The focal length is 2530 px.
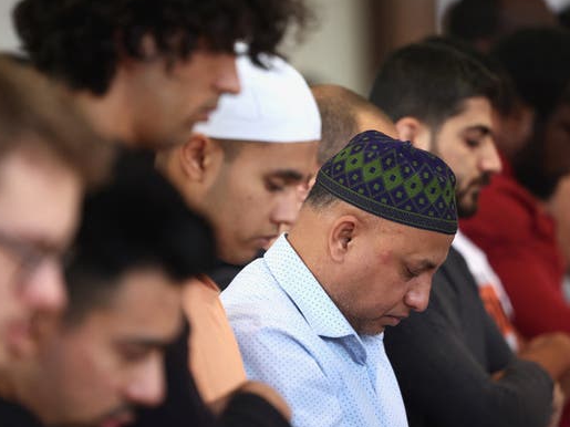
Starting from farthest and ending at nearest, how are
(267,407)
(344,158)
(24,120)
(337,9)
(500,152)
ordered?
(337,9) > (500,152) > (344,158) > (267,407) > (24,120)

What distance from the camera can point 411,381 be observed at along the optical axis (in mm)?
5557

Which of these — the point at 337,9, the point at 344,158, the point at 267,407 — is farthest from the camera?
the point at 337,9

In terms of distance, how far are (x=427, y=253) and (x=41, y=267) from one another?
2.16 metres

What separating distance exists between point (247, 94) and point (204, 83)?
1252 mm

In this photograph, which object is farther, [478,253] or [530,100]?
[530,100]

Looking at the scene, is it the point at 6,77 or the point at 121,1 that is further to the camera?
the point at 121,1

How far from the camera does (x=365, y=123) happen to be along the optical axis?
613 cm

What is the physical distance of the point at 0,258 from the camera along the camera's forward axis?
9.03 feet

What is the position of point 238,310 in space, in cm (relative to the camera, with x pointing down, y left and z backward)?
(18, 9, -482)

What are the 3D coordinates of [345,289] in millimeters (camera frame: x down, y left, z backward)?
(148, -119, -4921)

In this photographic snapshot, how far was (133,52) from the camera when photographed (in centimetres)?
440

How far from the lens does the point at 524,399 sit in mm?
5817

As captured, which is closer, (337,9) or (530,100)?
(530,100)

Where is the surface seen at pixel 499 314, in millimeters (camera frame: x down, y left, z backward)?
(287, -608, -7152)

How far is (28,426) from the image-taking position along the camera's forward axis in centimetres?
310

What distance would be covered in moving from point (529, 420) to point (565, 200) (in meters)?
3.48

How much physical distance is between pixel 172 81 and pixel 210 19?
232 mm

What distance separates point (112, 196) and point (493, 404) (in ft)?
8.81

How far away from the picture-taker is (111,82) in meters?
4.29

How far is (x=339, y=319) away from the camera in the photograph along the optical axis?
4.85m

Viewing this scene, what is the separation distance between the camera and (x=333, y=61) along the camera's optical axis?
1673cm

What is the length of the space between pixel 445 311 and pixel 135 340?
268cm
